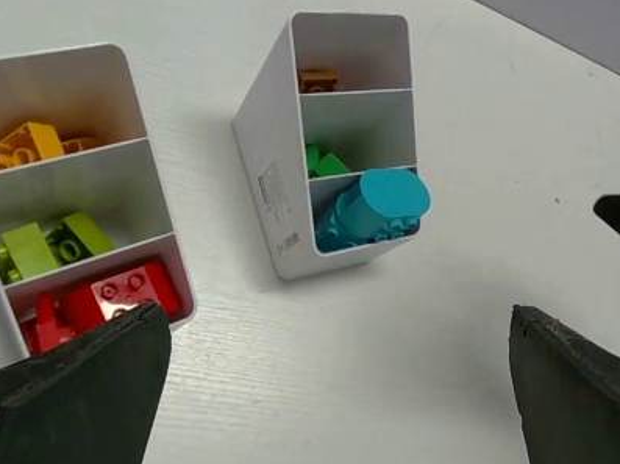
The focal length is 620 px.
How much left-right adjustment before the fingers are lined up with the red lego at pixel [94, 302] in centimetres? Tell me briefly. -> 14.4 cm to the left, roughly.
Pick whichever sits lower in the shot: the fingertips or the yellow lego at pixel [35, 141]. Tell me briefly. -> The fingertips are lower in the shot.
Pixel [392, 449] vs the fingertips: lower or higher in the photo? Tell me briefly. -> Pixel [392, 449] is lower in the photo.
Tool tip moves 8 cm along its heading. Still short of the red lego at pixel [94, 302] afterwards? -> yes
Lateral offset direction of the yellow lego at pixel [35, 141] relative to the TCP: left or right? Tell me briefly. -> Looks like left.
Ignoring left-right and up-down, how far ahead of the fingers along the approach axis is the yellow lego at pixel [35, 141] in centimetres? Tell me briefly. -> Close to 17.8 cm.
